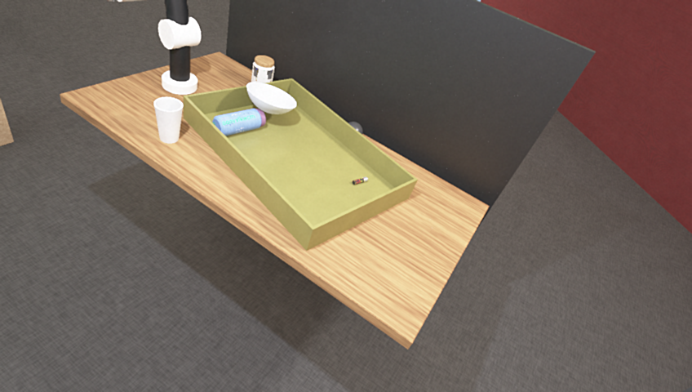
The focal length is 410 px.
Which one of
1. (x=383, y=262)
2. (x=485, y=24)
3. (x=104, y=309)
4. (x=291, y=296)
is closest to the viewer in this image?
(x=383, y=262)

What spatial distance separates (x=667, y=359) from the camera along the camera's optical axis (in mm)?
2148

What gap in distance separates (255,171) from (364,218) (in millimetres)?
308

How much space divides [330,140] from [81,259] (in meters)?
1.197

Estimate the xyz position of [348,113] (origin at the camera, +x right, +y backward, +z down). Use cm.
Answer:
(1.0, -149.1, -30.0)

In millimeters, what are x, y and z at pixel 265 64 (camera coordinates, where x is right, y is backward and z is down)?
(-269, -1375, -438)

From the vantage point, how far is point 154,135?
114.6 centimetres

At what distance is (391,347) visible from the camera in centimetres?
178.0

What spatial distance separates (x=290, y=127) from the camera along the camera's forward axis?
52.92 inches

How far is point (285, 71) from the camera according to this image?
155.6 centimetres

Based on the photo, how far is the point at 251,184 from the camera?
1.065m

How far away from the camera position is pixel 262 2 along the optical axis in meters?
1.470

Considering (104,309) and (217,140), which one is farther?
(104,309)

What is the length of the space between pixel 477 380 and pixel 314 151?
124.4 cm

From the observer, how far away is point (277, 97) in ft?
4.420

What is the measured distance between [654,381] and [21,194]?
3128mm

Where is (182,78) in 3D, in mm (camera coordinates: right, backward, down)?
(-522, -1313, -374)

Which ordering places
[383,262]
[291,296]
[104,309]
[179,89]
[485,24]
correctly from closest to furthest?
[383,262] < [485,24] < [179,89] < [104,309] < [291,296]

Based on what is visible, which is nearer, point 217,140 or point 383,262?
point 383,262

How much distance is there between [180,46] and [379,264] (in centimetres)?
87.9

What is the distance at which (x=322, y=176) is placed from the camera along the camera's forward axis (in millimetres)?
1198

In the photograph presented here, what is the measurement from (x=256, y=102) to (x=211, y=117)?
160mm
